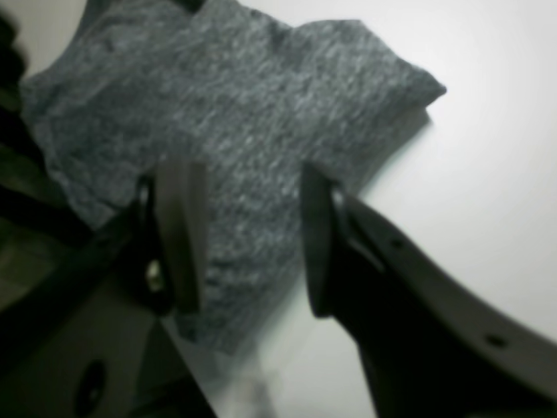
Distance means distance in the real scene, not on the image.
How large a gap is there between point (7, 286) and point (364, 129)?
155.6 centimetres

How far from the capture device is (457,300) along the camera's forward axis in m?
0.06

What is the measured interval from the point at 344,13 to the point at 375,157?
101 millimetres

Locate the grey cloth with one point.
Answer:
(231, 115)

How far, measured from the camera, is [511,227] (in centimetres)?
18.1

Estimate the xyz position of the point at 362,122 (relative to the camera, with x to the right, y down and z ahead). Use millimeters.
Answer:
(45, -47, 202)

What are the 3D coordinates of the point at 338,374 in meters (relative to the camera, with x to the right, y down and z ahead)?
(0.028, 0.079, 0.177)

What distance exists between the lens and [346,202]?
9.0cm

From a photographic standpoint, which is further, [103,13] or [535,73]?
[103,13]

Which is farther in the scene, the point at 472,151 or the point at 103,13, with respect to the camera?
the point at 103,13

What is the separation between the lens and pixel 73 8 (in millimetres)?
285

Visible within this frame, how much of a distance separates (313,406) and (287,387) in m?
0.01

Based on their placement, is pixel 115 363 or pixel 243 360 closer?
pixel 115 363

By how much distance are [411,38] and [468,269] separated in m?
0.14

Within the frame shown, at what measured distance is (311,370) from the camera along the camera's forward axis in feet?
0.59

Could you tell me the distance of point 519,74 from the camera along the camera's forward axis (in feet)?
0.67

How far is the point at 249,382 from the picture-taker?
7.22 inches

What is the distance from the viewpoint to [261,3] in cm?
25.0
